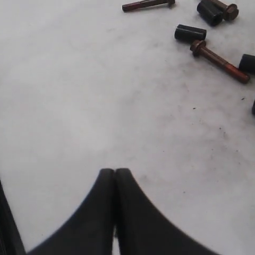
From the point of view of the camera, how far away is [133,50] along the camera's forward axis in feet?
1.11

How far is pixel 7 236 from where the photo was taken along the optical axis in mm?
240

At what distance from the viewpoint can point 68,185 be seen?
0.846 ft

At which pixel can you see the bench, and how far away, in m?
(76, 106), 0.306 m

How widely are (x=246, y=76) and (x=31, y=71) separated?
0.874 feet

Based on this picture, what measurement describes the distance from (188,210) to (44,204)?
5.28 inches

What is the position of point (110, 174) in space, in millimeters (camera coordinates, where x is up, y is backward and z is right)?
(-20, -109, -7)

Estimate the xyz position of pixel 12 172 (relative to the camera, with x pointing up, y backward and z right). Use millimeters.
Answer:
(-48, -274, -122)

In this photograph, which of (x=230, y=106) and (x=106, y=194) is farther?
(x=230, y=106)

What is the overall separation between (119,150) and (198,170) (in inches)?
3.08

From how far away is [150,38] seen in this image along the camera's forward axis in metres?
0.35

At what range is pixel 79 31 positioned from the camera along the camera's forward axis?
37.7cm

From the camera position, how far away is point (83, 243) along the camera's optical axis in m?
0.06

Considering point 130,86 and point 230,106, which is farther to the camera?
point 130,86

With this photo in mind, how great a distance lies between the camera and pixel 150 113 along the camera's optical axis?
0.29 m

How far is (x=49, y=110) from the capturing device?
1.014ft

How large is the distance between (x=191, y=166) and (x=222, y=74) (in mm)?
117

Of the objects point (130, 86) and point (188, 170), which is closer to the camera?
point (188, 170)
